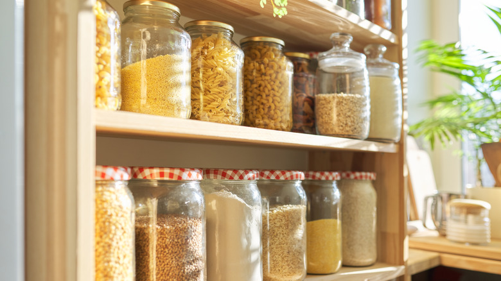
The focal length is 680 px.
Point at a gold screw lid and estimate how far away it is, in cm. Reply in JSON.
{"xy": [209, 24], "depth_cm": 114.1}
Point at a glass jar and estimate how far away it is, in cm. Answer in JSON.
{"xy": [342, 92], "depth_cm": 132.8}
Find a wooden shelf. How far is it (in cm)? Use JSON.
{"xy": [221, 133], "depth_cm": 107.3}
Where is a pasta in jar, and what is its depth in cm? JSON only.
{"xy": [267, 84], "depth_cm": 122.6}
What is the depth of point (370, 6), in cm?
141.4
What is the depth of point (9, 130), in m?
0.854
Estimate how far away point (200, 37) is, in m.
1.147
